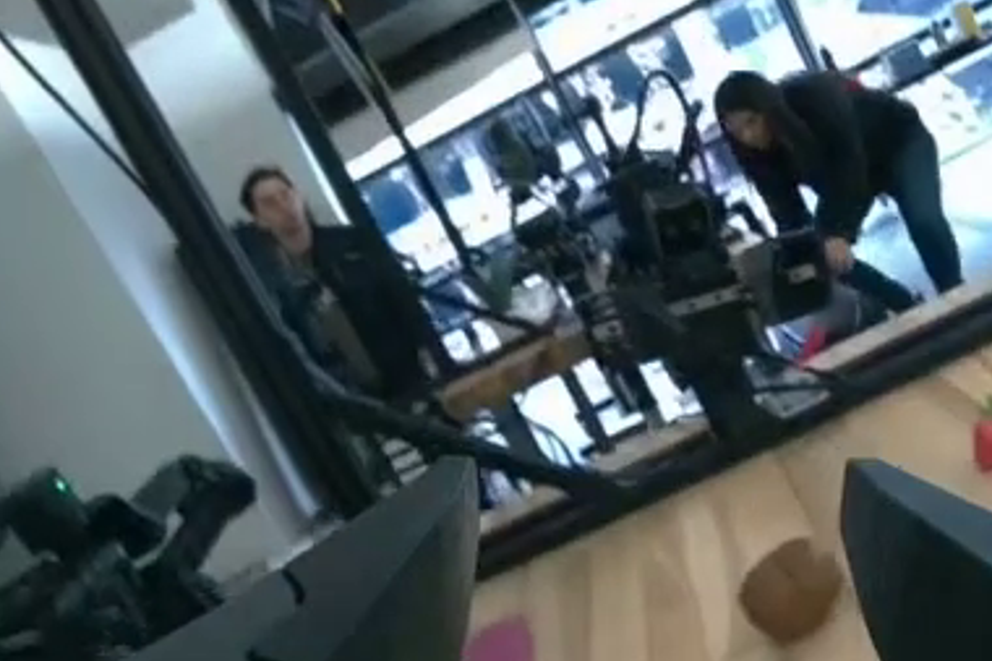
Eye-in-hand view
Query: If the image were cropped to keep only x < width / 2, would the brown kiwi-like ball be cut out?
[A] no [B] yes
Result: [B] yes
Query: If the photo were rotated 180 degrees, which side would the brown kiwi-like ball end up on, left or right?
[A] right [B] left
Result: [B] left
